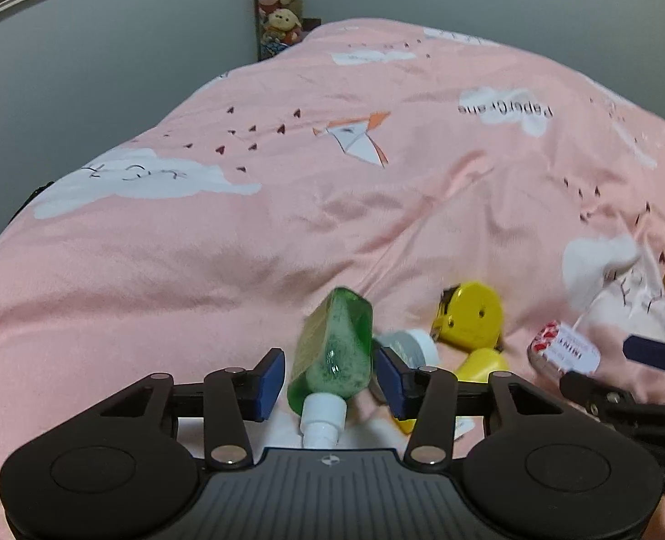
- more distant: the green bottle located at (335, 348) or point (440, 195): point (440, 195)
- 3D distance between point (43, 236) and the green bottle located at (335, 348): 185 millimetres
- camera-to-point (415, 101) distance: 480 millimetres
- depth reading for point (172, 97): 1271 millimetres
- depth reading for point (276, 31): 1637 millimetres
- point (43, 236) distance from lens: 144 millimetres
- point (197, 168) z-depth: 300 millimetres
- distance point (276, 31) to point (172, 97): 830 millimetres
